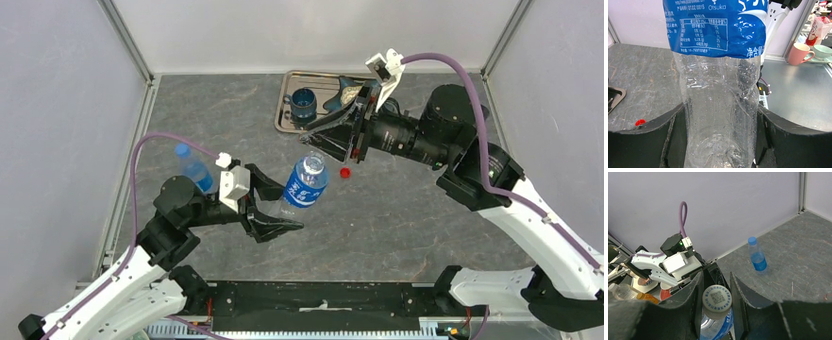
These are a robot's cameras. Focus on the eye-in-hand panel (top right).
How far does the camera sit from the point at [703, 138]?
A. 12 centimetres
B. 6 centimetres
A. 12 centimetres
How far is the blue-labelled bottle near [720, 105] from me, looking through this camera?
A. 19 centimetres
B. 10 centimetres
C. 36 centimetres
B. 10 centimetres
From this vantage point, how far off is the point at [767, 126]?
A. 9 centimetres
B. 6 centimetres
A. 9 centimetres
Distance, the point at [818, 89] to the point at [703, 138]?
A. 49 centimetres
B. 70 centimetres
B. 70 centimetres
